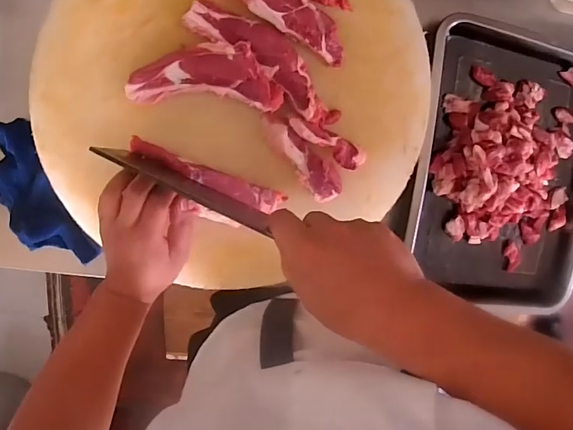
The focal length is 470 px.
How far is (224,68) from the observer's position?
47.2 centimetres

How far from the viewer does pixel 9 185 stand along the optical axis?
21.07 inches

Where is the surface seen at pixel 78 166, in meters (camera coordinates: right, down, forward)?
(-0.241, -0.056, 0.502)

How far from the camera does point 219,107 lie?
0.50m

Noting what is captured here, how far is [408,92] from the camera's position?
0.52 meters

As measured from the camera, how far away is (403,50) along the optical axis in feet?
1.65

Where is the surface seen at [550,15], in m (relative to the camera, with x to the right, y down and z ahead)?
(0.392, -0.295, 0.568)

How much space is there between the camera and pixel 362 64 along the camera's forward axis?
50.4 cm

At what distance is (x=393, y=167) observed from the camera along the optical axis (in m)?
0.54

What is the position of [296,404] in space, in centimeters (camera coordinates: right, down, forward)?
(0.7, 13.5, 31.4)

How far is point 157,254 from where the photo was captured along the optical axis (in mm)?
467

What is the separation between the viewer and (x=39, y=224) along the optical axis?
54.5 centimetres
